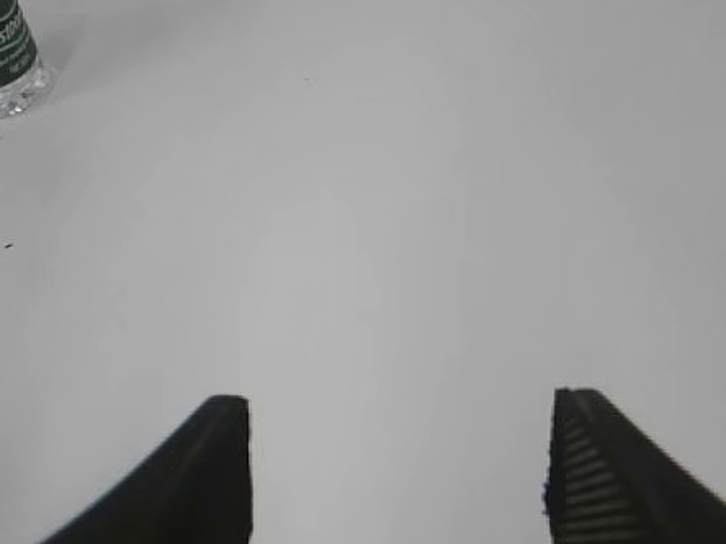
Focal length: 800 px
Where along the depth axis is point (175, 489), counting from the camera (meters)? 0.090 m
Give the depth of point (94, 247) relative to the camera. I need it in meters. 0.467 m
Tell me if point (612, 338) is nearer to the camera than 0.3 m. nope
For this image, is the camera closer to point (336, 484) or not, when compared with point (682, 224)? yep
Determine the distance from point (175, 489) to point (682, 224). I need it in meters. 0.441 m
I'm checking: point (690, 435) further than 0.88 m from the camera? nope
